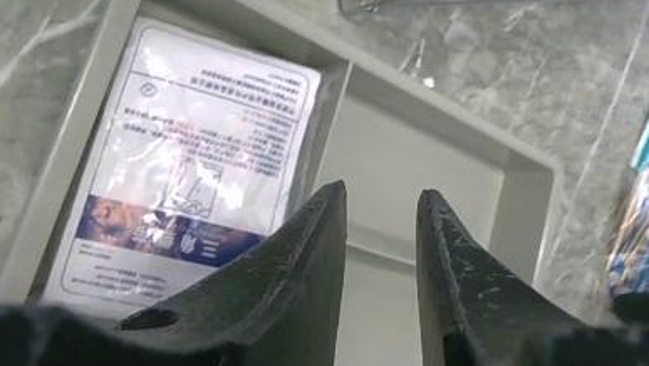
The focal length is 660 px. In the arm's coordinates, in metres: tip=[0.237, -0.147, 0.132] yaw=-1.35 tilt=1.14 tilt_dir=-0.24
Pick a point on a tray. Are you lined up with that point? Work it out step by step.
Tray: at (388, 136)
Spot straight below the gripper: (204, 188)
Gap right in the picture ~ 0.106 m
Gap up in the picture ~ 0.022 m
Picture right, in the arm's axes = (cos(yaw), sin(yaw)) = (cos(-1.35), sin(-1.35)) = (0.219, -0.976)
Picture up, in the arm's axes = (-sin(yaw), cos(yaw)) = (0.976, 0.219)
Move = gap right * picture right + gap up * picture up = 0.106 * (0.219, -0.976) + 0.022 * (0.976, 0.219) = (0.045, -0.099) m
Goal = tip + move = (0.237, -0.147) + (0.045, -0.099) = (0.282, -0.246) m
Distance to move = sqrt(0.045**2 + (-0.099)**2) = 0.109 m
Lined up (within 0.02 m)? 0.109 >= 0.02, so no
